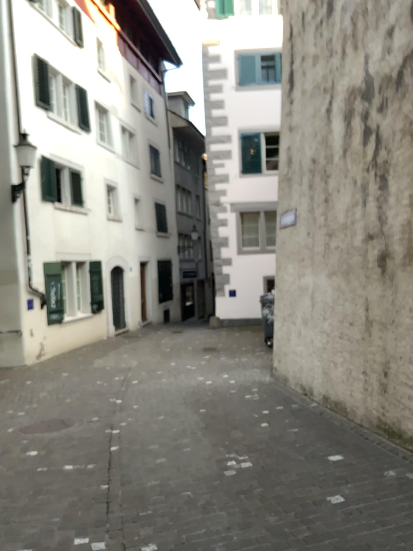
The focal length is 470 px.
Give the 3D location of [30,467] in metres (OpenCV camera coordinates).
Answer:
(-1.64, 1.84, 4.34)

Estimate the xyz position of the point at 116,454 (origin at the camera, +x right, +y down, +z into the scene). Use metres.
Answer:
(-0.88, 1.82, 4.58)

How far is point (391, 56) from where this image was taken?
4.17 m

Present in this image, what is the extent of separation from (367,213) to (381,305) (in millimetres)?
898

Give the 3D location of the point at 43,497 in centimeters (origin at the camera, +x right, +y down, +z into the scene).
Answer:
(-125, 175, 358)

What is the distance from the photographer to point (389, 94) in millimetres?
4191

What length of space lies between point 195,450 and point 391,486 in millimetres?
1841

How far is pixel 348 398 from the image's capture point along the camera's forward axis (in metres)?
4.86

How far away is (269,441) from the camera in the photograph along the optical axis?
4.50m

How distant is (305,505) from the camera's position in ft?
10.2

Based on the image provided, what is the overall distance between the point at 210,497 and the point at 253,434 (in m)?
1.45

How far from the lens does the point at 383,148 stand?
4.26 m

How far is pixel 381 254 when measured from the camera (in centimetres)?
438

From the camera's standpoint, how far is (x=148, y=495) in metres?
3.50

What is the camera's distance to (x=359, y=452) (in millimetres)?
4043
